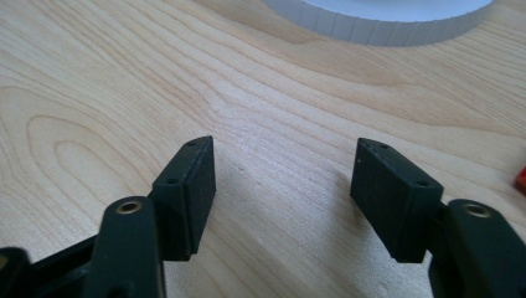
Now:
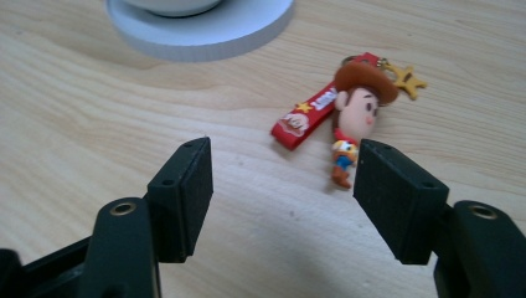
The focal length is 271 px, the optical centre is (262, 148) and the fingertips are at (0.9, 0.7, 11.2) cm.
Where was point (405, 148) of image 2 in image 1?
out of view
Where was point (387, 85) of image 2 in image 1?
out of view
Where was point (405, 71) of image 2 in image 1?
out of view
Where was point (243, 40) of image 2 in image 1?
[446, 23]
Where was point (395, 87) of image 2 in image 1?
out of view
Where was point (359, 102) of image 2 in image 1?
out of view
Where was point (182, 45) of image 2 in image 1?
[362, 17]
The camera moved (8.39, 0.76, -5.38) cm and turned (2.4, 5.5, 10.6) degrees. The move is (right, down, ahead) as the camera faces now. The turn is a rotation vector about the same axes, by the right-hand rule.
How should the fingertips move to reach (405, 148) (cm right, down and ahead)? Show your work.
Same point in image 1: out of view, so can't triangulate
Depth by eye ≈ 16.8 cm
Right of the camera = (x − centre x) × depth / focal length = (405 − 262) × 16.8 / 271 = 8.9 cm
Down from the camera = (y − centre y) × depth / focal length = (148 − 148) × 16.8 / 271 = 0.0 cm
From the fingertips = (right, down, depth) − fingertips = (8.9, 0.0, 16.8) − (0.9, 0.7, 11.2) = (8.0, -0.7, 5.6) cm
Between the fingers? no
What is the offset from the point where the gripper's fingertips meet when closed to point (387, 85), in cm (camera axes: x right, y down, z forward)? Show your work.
Same point in image 1: out of view, so can't triangulate
Depth by eye ≈ 15.4 cm
Right of the camera ≈ 7.2 cm
Down from the camera ≈ -3.7 cm
From the fingertips = (right, down, depth) − fingertips = (7.2, -3.7, 15.4) − (0.9, 0.7, 11.2) = (6.3, -4.4, 4.2) cm
Between the fingers? no
